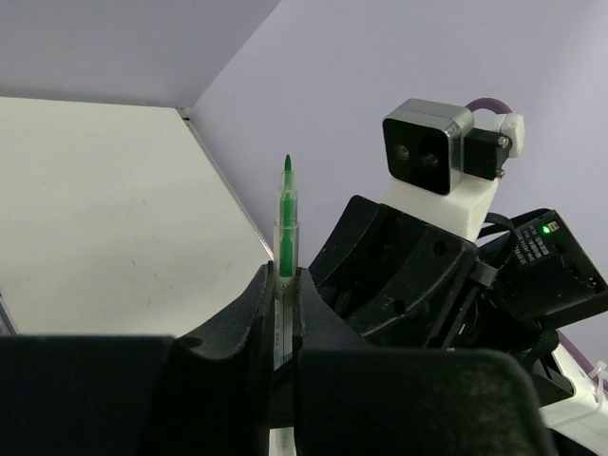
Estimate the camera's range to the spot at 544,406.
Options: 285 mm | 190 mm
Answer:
285 mm
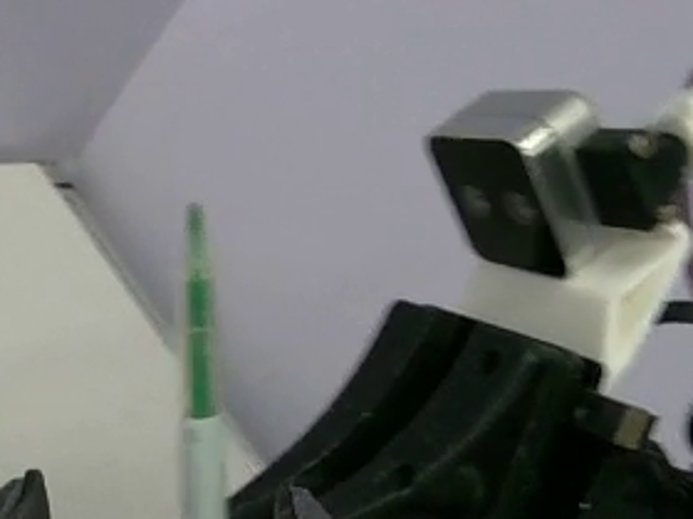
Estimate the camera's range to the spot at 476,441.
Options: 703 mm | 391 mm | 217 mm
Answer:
217 mm
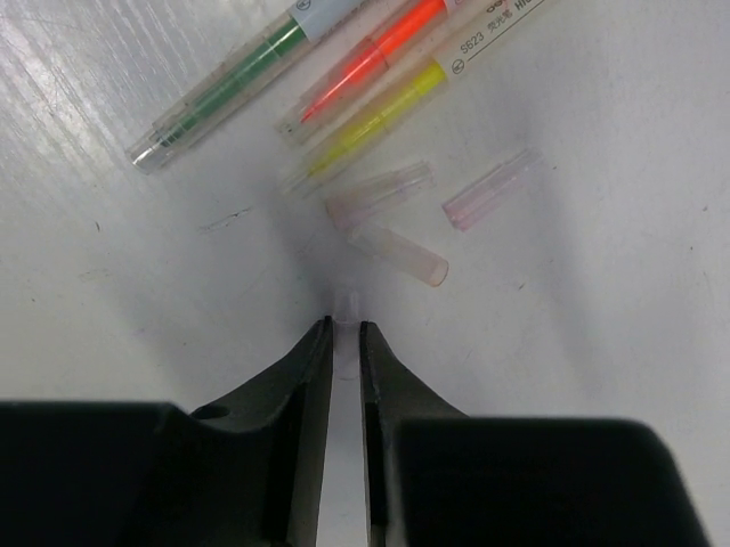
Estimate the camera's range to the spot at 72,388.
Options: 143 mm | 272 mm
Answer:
143 mm
